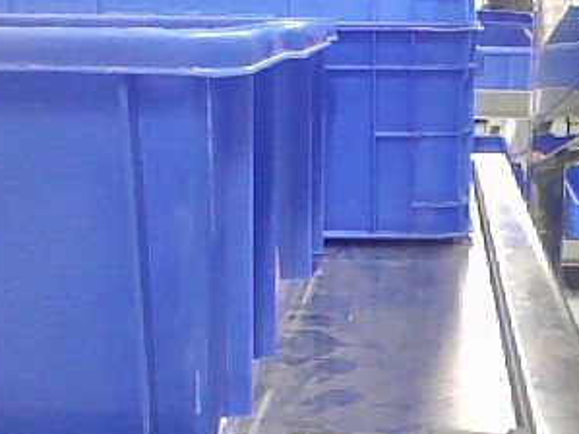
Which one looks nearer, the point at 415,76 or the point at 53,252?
the point at 53,252

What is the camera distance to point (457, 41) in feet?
2.290

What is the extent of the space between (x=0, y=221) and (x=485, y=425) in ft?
0.688

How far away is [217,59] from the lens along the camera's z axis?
0.329m

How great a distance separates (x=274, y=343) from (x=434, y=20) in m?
0.322

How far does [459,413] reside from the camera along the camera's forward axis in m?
0.417

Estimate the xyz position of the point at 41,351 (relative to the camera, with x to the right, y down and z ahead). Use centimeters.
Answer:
(-9.2, 5.1, 37.3)

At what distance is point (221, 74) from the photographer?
0.330m

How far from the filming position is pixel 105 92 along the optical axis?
0.345 m

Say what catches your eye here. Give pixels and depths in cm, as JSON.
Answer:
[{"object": "raised steel rail", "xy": [533, 316], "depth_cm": 48.4}]

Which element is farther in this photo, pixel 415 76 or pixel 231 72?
pixel 415 76

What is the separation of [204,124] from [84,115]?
0.136 feet

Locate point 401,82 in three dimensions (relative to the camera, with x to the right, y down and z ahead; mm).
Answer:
(83, -100, 709)

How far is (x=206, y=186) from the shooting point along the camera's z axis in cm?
35.3

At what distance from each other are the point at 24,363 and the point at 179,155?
10.1 centimetres

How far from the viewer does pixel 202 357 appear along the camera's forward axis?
369 millimetres

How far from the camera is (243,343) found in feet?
1.313

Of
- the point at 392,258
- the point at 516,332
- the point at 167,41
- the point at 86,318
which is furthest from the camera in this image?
the point at 392,258
